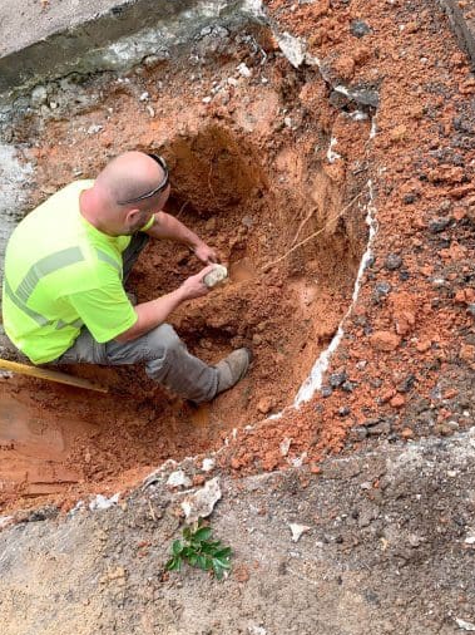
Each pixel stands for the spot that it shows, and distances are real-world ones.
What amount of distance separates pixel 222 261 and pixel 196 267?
0.22m

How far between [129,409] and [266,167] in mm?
1774

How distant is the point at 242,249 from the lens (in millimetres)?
3759

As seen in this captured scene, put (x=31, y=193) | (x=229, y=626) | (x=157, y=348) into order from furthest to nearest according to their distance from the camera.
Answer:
(x=31, y=193) → (x=157, y=348) → (x=229, y=626)

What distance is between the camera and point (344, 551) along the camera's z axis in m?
2.05

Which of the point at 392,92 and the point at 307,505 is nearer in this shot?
the point at 307,505

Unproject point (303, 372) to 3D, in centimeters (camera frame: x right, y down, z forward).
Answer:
(33, 27, 299)

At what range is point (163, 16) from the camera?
340 cm

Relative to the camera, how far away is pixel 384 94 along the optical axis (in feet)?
8.91

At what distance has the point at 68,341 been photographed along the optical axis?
11.0 ft

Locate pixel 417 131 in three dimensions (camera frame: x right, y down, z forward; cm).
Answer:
(78, -81, 258)

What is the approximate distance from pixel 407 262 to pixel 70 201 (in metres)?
1.61

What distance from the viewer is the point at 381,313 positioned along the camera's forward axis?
2.35 metres

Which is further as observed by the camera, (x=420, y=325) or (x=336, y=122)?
(x=336, y=122)

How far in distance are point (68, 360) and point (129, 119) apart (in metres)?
1.49

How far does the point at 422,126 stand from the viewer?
2582mm

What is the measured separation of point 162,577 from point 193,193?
233cm

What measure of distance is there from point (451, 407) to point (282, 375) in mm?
1267

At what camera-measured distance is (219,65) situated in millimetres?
3456

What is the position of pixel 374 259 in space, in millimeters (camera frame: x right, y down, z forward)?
(561, -240, 2446)

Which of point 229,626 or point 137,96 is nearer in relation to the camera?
point 229,626

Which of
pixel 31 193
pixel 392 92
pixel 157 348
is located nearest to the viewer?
pixel 392 92

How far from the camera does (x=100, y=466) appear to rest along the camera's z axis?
3.51 metres
